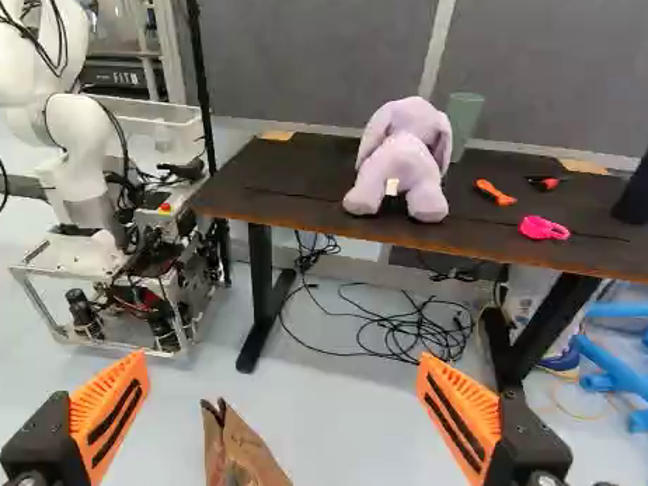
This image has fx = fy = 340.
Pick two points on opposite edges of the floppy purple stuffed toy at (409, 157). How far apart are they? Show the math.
Real size ≈ 21.3 cm
Edge pixels: (359, 152), (449, 161)
Size in the image = √((449 - 359)² + (161 - 152)²) = 90 px
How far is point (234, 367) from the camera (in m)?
1.20
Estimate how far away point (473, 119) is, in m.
0.92
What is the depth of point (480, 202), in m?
0.79
